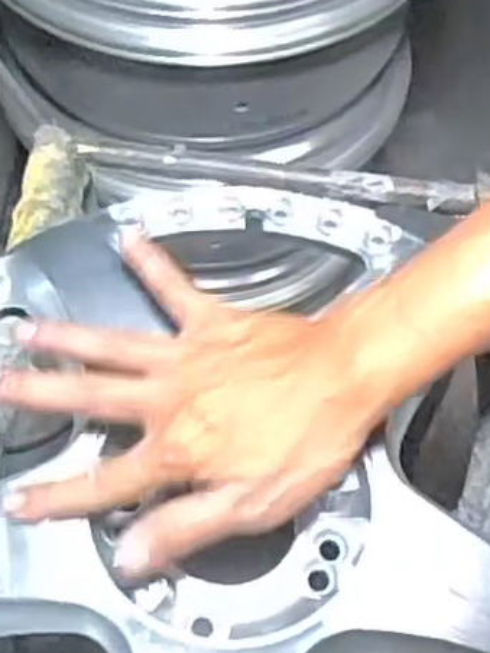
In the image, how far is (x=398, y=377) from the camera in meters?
0.405

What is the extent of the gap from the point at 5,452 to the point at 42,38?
1.592 ft

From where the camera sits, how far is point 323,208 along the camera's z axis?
590mm

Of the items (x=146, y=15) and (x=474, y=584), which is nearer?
(x=474, y=584)

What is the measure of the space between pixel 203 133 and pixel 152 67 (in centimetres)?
10.3

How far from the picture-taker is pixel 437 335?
0.400 m

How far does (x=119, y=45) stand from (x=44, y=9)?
0.269 ft

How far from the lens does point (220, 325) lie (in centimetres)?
44.7

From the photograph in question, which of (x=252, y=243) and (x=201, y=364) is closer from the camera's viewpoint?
(x=201, y=364)

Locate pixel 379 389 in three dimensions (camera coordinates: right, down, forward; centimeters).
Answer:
(5.9, 2.8, 40.5)

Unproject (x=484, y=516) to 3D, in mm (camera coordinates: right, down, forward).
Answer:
(138, 110, 528)

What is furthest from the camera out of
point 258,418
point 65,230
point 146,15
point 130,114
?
point 130,114

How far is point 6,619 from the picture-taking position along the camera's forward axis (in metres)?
0.432

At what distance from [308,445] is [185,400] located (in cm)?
6.3

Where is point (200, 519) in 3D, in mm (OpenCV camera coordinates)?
(-20, 86, 406)

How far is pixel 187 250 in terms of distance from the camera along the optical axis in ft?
1.968

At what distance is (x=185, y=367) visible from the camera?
43.7cm

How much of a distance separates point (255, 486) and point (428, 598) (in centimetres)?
10.7

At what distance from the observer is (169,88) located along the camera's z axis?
33.87 inches

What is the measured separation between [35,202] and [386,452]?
29.9 centimetres

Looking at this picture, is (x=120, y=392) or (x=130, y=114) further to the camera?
(x=130, y=114)

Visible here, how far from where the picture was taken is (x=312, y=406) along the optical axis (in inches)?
16.02

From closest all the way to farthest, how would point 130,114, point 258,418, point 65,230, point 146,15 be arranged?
1. point 258,418
2. point 65,230
3. point 146,15
4. point 130,114
